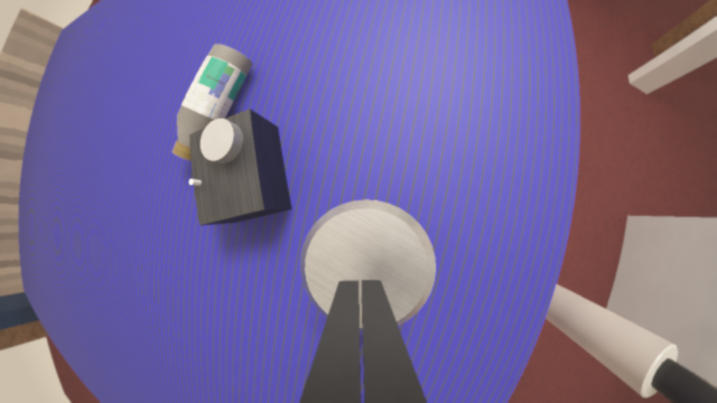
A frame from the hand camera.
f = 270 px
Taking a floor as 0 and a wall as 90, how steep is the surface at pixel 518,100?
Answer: 0°
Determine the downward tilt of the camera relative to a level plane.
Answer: 81°
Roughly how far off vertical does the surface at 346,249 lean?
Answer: 90°
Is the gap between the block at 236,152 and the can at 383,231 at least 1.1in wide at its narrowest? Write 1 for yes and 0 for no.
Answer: 1
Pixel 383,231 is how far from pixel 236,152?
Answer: 5.7in
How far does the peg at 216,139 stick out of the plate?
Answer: 0.6in
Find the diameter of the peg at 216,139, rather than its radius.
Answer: 1.4in
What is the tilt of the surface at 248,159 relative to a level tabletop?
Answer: 0°
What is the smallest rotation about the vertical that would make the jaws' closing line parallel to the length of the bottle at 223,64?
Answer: 63°
